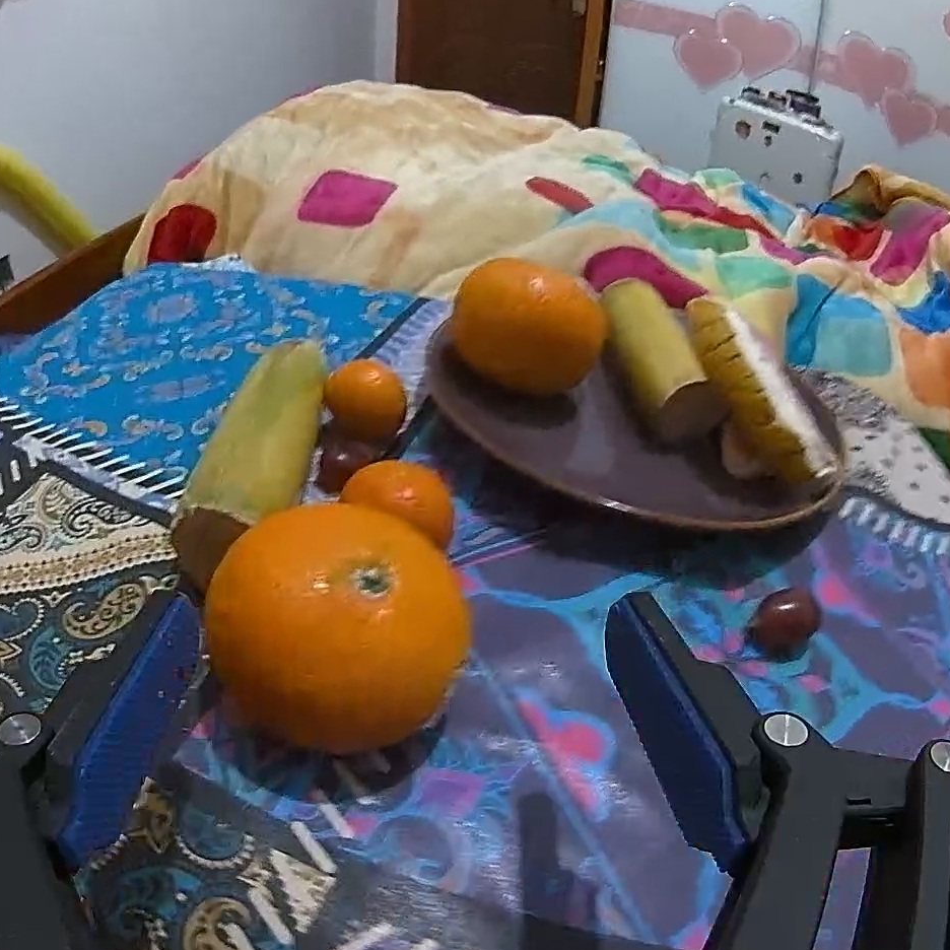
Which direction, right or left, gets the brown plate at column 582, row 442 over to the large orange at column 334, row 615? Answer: left
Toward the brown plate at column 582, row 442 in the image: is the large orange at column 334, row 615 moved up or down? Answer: up
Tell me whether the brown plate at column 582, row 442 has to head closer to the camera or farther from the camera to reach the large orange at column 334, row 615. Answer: closer
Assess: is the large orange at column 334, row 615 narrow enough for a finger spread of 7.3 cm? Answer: yes
